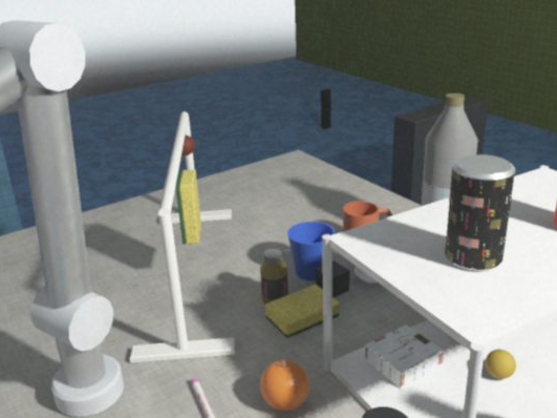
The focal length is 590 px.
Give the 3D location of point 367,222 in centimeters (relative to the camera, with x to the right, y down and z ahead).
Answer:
(17.0, 2.5, 113.0)

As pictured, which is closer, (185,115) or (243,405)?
(243,405)

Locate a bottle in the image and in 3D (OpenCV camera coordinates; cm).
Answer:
(273, 276), at (-0.9, 11.3, 98.9)

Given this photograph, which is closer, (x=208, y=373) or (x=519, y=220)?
(x=519, y=220)

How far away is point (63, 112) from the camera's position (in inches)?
26.42

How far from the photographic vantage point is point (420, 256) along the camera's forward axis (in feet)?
2.382

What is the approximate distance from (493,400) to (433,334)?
0.146 metres

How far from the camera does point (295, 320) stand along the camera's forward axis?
0.935 meters

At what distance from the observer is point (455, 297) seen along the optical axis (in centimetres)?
64.8

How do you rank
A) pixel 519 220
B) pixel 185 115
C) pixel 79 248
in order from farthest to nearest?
pixel 185 115 → pixel 519 220 → pixel 79 248

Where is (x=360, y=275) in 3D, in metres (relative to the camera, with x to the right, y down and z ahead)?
(0.149, 0.121, 1.081)

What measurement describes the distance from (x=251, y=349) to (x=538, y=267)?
1.434 ft

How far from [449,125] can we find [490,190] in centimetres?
40.2

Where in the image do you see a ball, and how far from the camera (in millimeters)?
(500, 363), 809 millimeters

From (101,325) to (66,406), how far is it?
0.416ft

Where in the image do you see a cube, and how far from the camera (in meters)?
[338, 278], 1.024 meters

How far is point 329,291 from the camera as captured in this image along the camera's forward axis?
81.0 cm

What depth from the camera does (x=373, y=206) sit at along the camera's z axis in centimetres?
116.9

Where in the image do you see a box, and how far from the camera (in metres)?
(404, 355), 0.838 metres

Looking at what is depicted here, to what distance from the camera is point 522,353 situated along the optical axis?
0.875 meters

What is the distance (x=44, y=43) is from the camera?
61.7 cm
